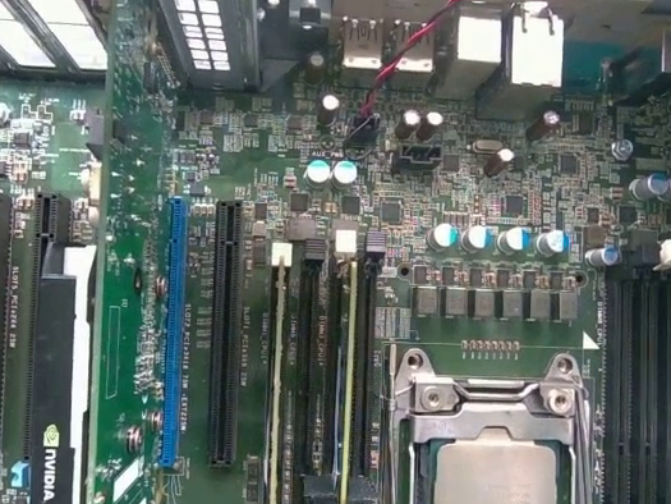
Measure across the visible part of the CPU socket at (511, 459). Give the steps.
Actual size ≈ 7.5 cm
Endpoints: (388, 455), (593, 463)
Size in pixels = √((593 - 388)² + (463 - 455)²) = 205 px
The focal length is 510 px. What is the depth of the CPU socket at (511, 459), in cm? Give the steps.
Distance = focal length × actual size / size in pixels = 510 × 7.5 / 205 = 18.7 cm
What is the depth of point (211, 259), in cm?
18.2
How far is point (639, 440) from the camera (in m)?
0.186
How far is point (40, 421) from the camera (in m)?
0.109
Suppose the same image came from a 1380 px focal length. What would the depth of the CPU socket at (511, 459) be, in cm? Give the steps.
Distance = focal length × actual size / size in pixels = 1380 × 7.5 / 205 = 50.5 cm
